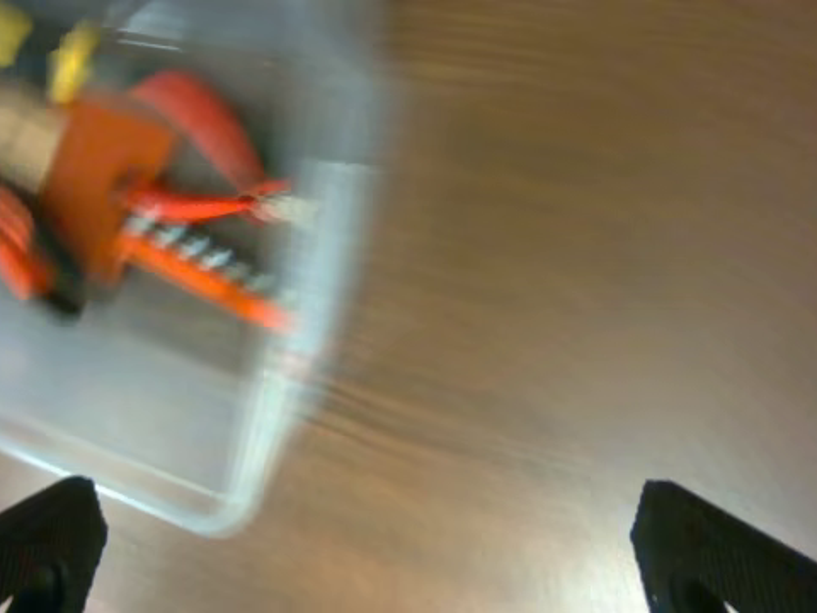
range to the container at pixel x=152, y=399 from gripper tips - 10in
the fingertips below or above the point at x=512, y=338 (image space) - below
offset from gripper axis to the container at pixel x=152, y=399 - left 5in; down 4in
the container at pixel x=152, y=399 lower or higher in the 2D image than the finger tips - higher
